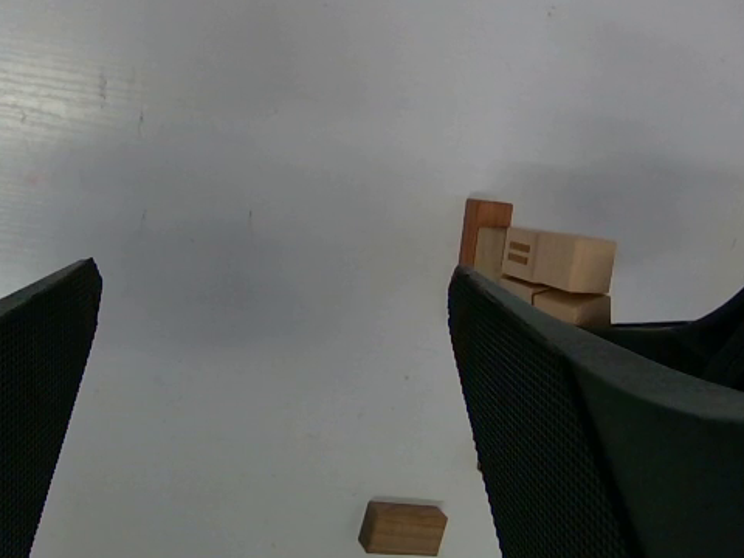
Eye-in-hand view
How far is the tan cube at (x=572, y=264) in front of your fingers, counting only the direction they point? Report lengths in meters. approximately 0.104 m
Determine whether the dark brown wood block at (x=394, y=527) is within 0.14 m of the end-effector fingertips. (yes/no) no
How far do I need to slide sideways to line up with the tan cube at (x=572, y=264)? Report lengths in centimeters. 15.7 cm right
